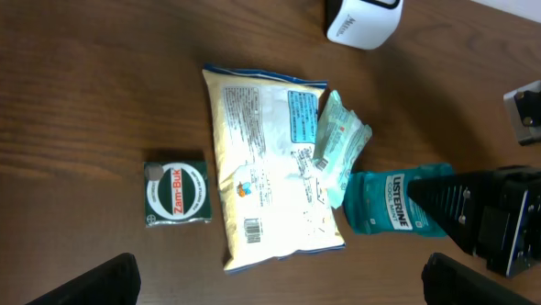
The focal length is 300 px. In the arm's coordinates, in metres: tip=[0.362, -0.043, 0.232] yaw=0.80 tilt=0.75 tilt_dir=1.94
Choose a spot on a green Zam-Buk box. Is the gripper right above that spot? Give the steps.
Green Zam-Buk box: at (177, 179)
Spot straight below the gripper: (195, 241)
Error right in the image: about -0.024 m
Error up in the image: about 0.059 m
Image right, in the arm's axes = (cos(yaw), sin(yaw)) = (cos(0.80), sin(0.80)) = (0.697, 0.717)
Image up, in the arm's axes = (-sin(yaw), cos(yaw)) = (-0.717, 0.697)
Move = error right * image right + error up * image up = -0.024 * (0.697, 0.717) + 0.059 * (-0.717, 0.697) = (-0.059, 0.024) m
New position = tip + move = (0.362, -0.043) + (-0.059, 0.024) = (0.303, -0.019) m
Length of the move = sqrt((-0.059)^2 + 0.024^2) = 0.064 m
Lined up (within 0.02 m)? 0.064 >= 0.02, so no
